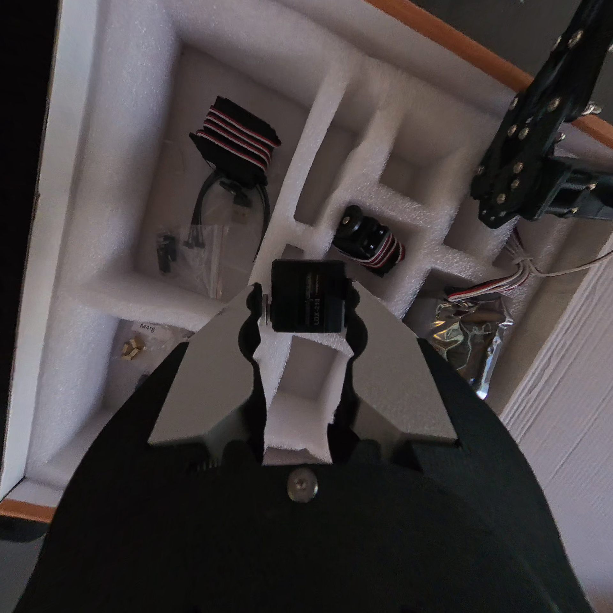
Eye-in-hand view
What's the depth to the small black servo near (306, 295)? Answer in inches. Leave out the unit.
5.4
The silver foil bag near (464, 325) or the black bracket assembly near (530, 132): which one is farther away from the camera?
silver foil bag
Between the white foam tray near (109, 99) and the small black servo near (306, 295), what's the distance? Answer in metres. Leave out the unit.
0.137
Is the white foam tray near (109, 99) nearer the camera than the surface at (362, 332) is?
no
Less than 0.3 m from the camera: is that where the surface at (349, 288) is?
yes
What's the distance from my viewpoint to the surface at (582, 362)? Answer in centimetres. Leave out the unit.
16.8
